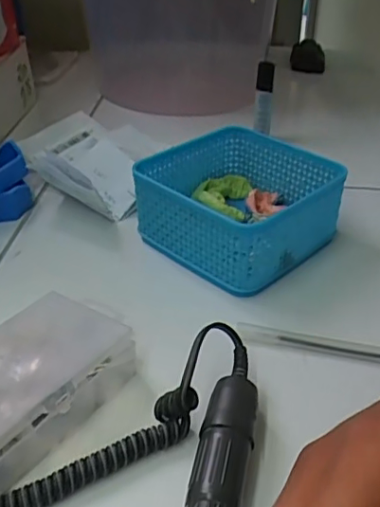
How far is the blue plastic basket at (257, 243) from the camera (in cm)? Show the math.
Edge pixels: (133, 178), (347, 178)
Actual size ≈ 17.5 cm
Size in pixels = 347 - 133 = 214 px
Focal length ≈ 540 px
Depth = focal length * actual size / size in pixels = 540 * 17.5 / 214 = 44.2 cm
